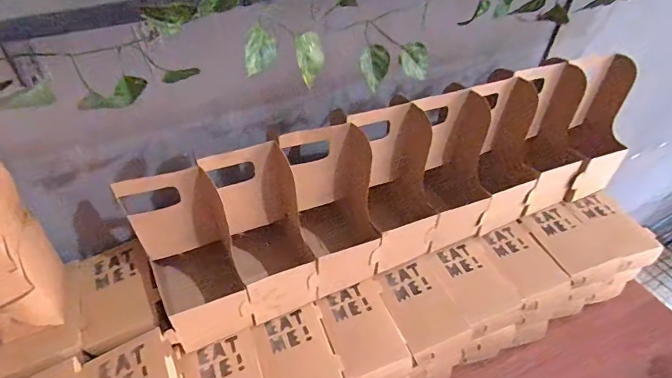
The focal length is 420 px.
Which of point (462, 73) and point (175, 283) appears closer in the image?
point (175, 283)

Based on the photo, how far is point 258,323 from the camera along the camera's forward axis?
0.569 m

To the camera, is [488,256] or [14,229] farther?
[488,256]

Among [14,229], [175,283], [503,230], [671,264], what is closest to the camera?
[14,229]

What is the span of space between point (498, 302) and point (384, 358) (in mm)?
198

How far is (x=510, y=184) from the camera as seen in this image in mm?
678

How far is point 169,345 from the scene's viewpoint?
0.486m

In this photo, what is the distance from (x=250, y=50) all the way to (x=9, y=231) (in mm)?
332

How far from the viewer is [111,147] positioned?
1.711ft

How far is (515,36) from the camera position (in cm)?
70.2

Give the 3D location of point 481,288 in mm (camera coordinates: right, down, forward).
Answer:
(218, 149, 621)

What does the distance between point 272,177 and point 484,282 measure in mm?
355

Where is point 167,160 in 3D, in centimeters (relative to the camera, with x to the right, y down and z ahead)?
(-23.0, -3.9, 56.8)

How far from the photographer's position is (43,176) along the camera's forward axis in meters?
0.497

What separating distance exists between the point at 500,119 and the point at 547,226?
0.202 m

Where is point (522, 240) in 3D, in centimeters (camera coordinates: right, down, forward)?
(30.3, 8.4, 67.5)

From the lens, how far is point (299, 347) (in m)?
0.545

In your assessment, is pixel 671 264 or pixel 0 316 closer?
pixel 0 316

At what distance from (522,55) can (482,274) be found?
39.4 centimetres

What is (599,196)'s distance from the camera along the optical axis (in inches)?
28.76

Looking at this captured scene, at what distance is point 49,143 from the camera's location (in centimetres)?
48.0

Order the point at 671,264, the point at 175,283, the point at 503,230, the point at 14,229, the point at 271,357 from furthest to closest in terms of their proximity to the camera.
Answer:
the point at 671,264, the point at 503,230, the point at 175,283, the point at 271,357, the point at 14,229

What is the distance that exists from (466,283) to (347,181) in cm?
24.2
